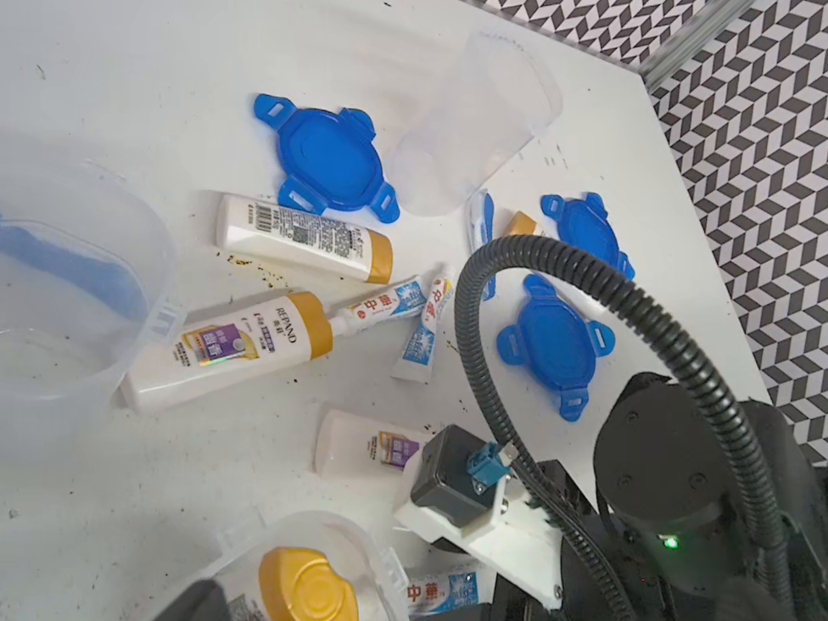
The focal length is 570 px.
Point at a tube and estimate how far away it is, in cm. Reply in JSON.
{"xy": [268, 231], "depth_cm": 37.6}
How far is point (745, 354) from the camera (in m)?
0.718
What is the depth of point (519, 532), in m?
0.269
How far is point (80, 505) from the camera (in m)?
0.280
